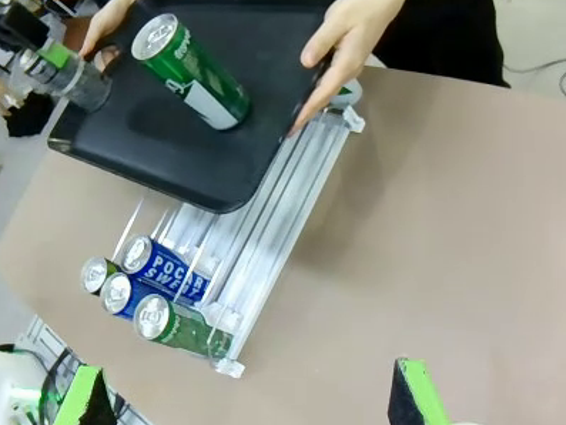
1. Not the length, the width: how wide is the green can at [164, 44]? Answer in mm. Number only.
48
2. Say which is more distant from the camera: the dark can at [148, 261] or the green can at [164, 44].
dark can
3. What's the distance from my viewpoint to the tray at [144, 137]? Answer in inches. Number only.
25.4
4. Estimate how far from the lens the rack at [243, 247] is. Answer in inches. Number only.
27.8
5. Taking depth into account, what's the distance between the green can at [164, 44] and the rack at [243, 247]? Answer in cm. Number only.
32.4
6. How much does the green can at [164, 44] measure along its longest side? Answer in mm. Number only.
143
